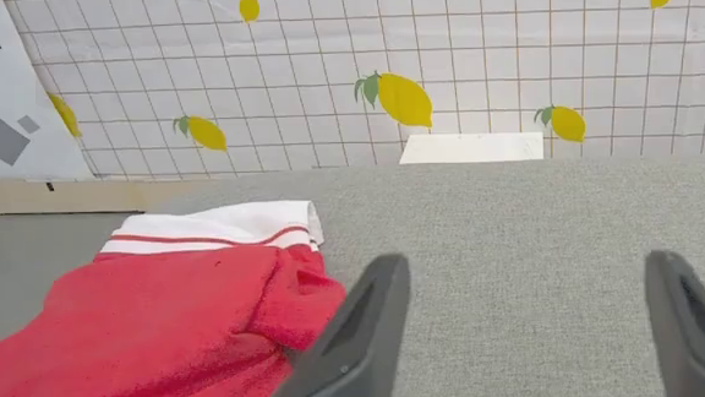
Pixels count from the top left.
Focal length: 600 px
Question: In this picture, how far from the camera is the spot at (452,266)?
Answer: around 32.7 cm

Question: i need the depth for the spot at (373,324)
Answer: around 9.1 cm

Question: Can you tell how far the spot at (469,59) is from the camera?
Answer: around 87.8 cm

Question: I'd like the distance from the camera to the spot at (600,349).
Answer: around 25.1 cm

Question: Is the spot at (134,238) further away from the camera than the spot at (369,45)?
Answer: no

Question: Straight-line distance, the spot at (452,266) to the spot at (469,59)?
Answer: around 61.4 cm

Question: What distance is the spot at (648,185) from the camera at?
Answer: around 36.6 cm

